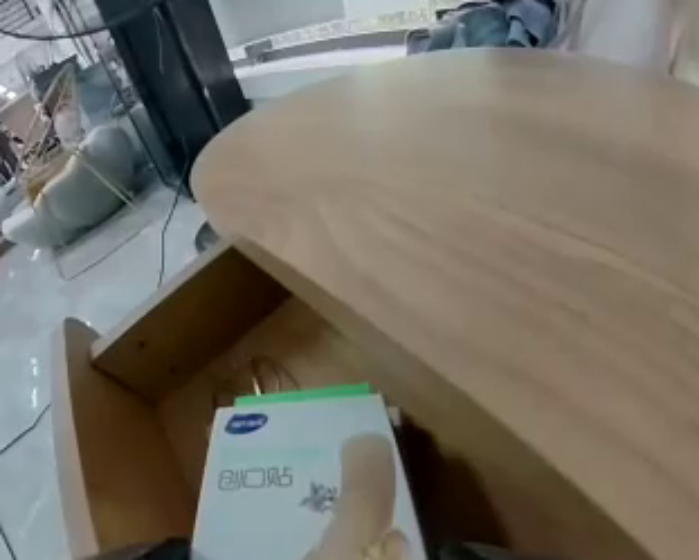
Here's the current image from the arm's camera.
range point (19, 381) to the drawer at (86, 421) - 1221 mm
more distant: the drawer at (86, 421) or point (19, 381) - point (19, 381)
point (313, 196) z distance from camera - 140 mm
Distance (point (225, 464), point (320, 403)) - 36 mm
